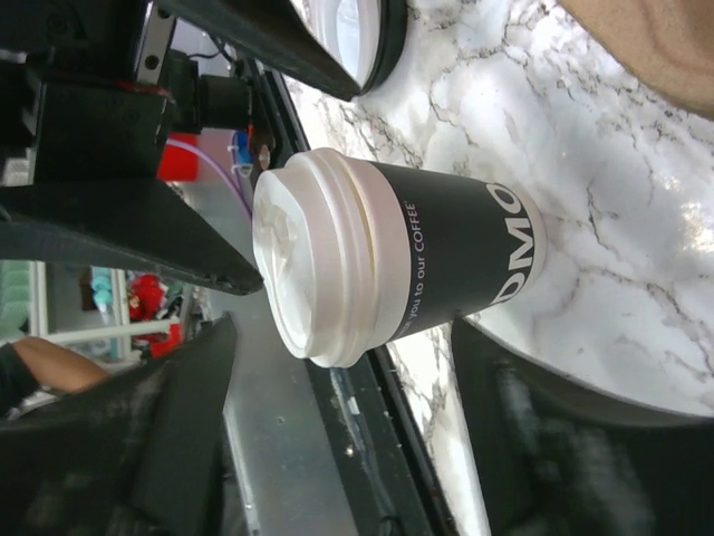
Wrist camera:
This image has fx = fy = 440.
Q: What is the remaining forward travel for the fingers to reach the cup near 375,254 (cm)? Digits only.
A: 1.6
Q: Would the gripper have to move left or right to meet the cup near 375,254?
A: right
